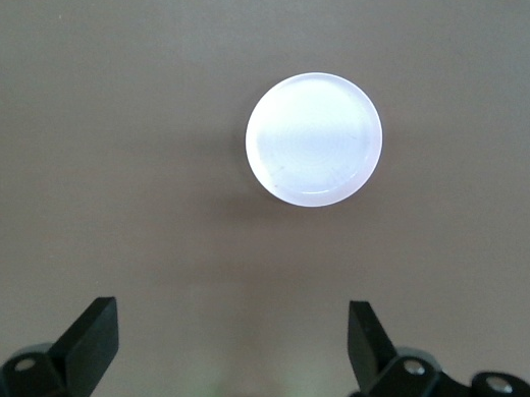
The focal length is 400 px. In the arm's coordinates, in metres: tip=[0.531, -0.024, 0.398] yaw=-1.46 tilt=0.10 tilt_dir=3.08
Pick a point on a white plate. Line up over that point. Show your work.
White plate: pixel (315, 129)
Spot straight below the gripper: (256, 149)
Error right in the picture ≈ 0.081 m
Error up in the picture ≈ 0.025 m
Picture right, in the arm's axes = (cos(yaw), sin(yaw)) = (cos(-1.46), sin(-1.46)) = (0.111, -0.994)
Picture up, in the arm's axes = (-sin(yaw), cos(yaw)) = (0.994, 0.111)
Move = error right * picture right + error up * picture up = 0.081 * (0.111, -0.994) + 0.025 * (0.994, 0.111) = (0.034, -0.078) m
Goal = tip + move = (0.531, -0.024) + (0.034, -0.078) = (0.565, -0.102) m
Distance to move = sqrt(0.034^2 + (-0.078)^2) = 0.085 m
Lined up already (within 0.02 m)? 0.085 >= 0.02, so no
